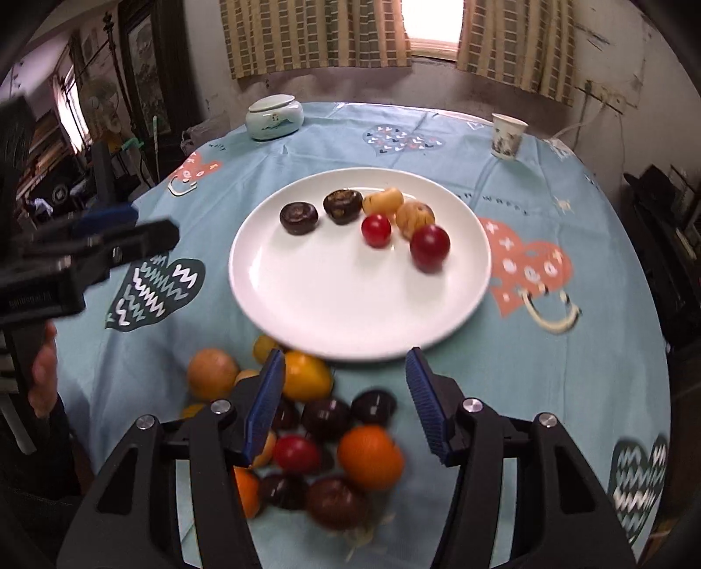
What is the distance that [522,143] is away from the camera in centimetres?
44.7

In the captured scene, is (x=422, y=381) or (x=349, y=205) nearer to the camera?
(x=422, y=381)

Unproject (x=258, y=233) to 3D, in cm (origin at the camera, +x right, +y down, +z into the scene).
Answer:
(-9.8, -5.8, 28.5)

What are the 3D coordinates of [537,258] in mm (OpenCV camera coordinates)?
(221, -32, 255)

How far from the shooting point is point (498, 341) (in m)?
0.205

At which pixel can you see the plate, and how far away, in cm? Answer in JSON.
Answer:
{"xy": [351, 307], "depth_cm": 23.5}

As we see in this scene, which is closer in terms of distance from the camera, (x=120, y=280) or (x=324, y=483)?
(x=324, y=483)

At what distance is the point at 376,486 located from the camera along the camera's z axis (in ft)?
0.399

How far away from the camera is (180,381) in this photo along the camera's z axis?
199mm

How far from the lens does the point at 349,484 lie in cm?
12.8

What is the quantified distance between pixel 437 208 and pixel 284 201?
0.181m

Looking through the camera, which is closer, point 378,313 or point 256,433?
point 256,433

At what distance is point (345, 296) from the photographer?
0.243m

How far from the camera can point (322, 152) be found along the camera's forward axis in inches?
17.47

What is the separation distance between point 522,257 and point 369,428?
0.809 feet

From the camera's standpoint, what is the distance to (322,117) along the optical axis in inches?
22.51

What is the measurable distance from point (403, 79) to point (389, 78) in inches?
2.40

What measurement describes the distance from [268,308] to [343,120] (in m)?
0.517
